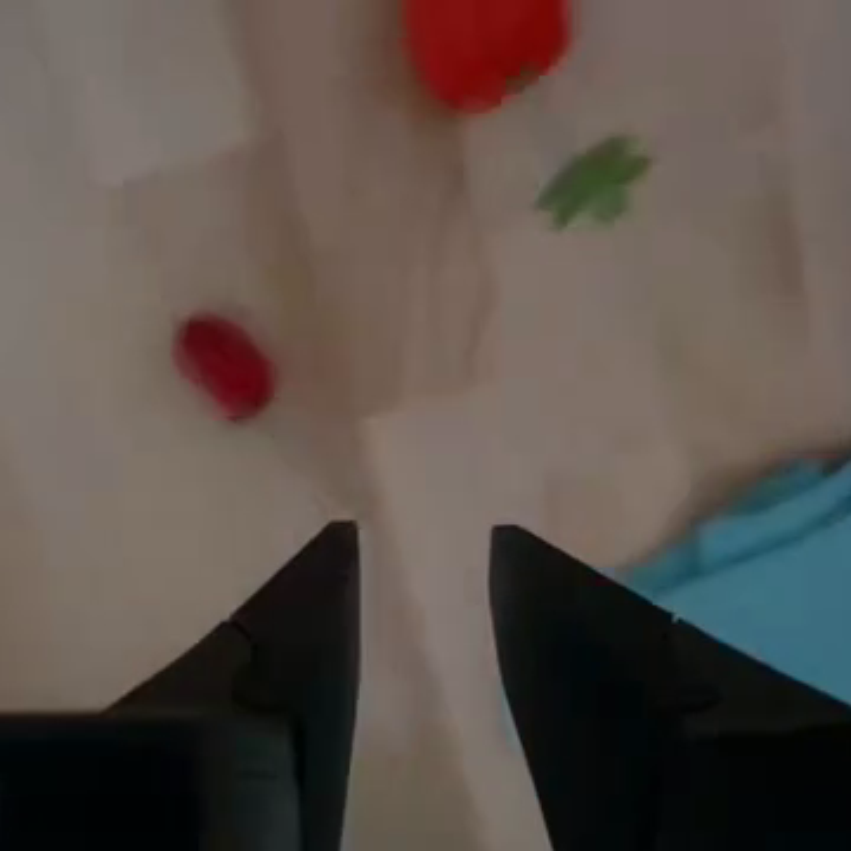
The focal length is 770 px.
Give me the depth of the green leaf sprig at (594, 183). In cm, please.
I'd estimate 21.0cm.

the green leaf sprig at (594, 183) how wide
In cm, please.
That'd be about 2.1cm.

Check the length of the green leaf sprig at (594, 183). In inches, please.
I'd guess 1.3in.

